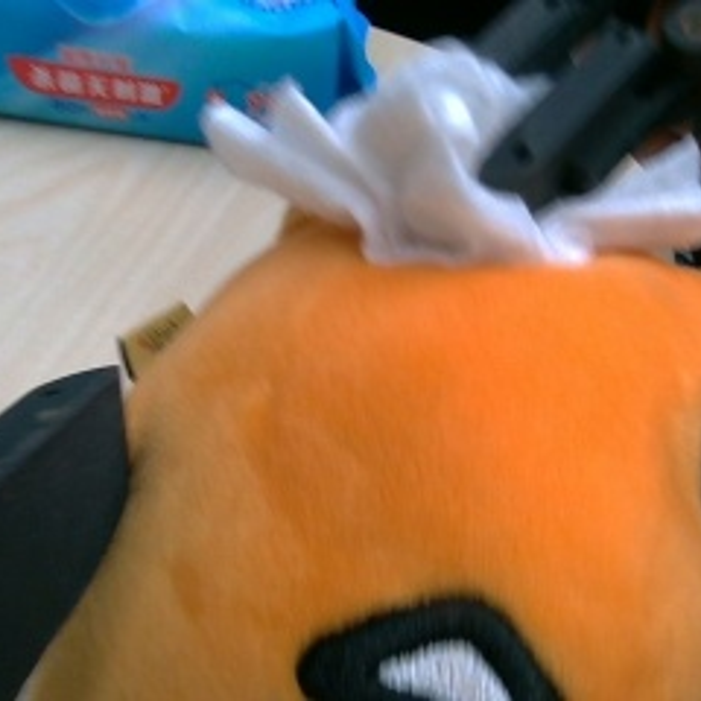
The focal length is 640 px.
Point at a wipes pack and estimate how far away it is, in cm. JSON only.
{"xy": [100, 65], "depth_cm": 23.6}
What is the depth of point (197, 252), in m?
0.23
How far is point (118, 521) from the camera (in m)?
0.08
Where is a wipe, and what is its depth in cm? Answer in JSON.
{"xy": [372, 165], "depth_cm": 10.0}
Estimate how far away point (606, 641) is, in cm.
6.8
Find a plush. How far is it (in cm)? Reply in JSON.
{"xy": [422, 527], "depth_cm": 7.0}
